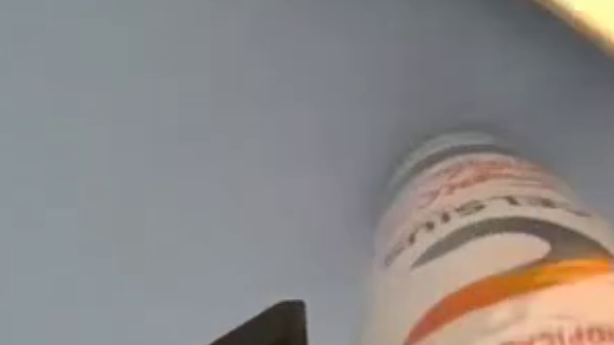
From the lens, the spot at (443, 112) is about 0.205 m away.
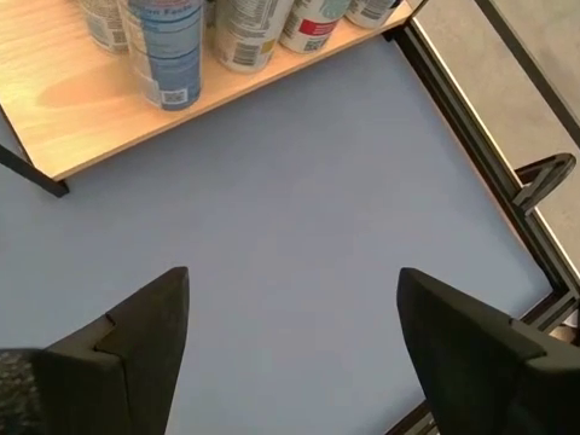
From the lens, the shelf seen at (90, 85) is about 0.315 m away.
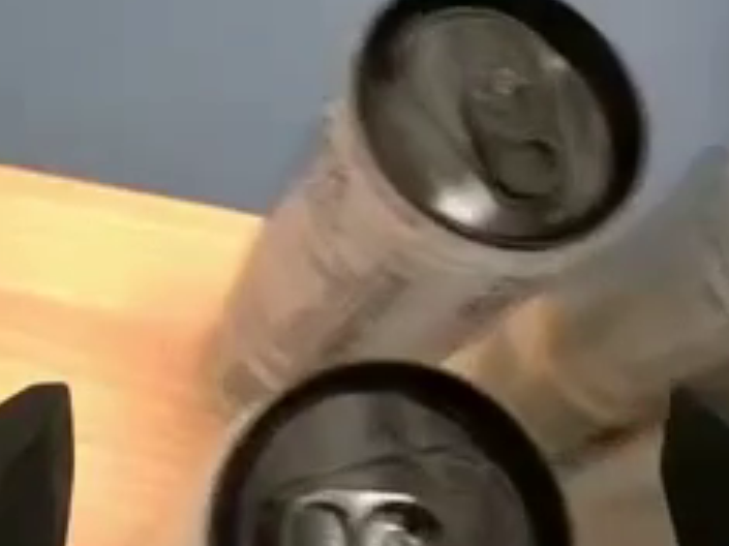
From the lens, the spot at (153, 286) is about 0.306 m away.
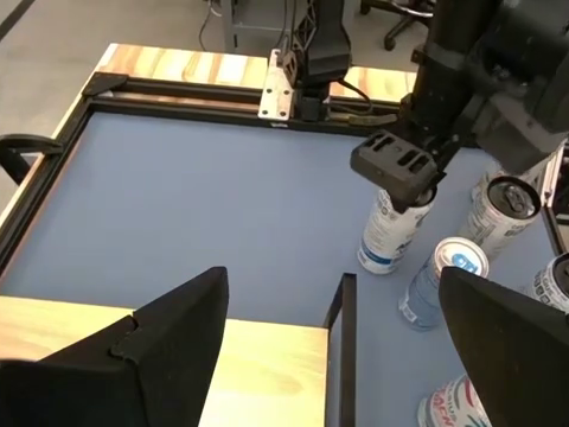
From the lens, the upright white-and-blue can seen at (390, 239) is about 0.442 m away.
